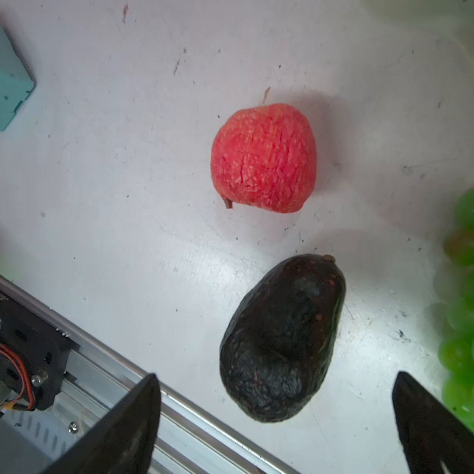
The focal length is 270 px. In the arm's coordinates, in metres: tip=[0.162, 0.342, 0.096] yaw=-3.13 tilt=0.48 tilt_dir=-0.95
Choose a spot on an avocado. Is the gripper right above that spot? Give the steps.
Avocado: at (275, 349)
Where the gripper would land: (289, 345)
Gap right in the image ≈ -0.007 m
Gap up in the image ≈ -0.003 m
Image right, in the arm's axes = (cos(yaw), sin(yaw)) = (cos(-3.13), sin(-3.13)) = (-1.000, -0.012)
Image up, in the arm's axes = (-sin(yaw), cos(yaw)) = (0.012, -1.000)
Move = gap right × image right + gap up × image up = -0.007 × (-1.000, -0.012) + (-0.003) × (0.012, -1.000) = (0.007, 0.003) m
Target = tip + move = (0.162, 0.342) + (0.007, 0.003) = (0.169, 0.345) m
Length of the move = √(0.007² + 0.003²) = 0.008 m
Lined up (within 0.02 m)? 0.008 < 0.02, so yes
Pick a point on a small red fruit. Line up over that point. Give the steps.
Small red fruit: at (265, 145)
Where the gripper would land: (289, 345)
Gap right in the image ≈ -0.010 m
Gap up in the image ≈ 0.085 m
Image right, in the arm's axes = (cos(yaw), sin(yaw)) = (cos(-3.13), sin(-3.13)) = (-1.000, -0.012)
Image up, in the arm's axes = (-sin(yaw), cos(yaw)) = (0.012, -1.000)
Move = gap right × image right + gap up × image up = -0.010 × (-1.000, -0.012) + 0.085 × (0.012, -1.000) = (0.011, -0.085) m
Target = tip + move = (0.162, 0.342) + (0.011, -0.085) = (0.173, 0.257) m
Length of the move = √(0.011² + (-0.085)²) = 0.086 m
Lined up before the move (within 0.02 m)? 0.086 ≥ 0.02, so no
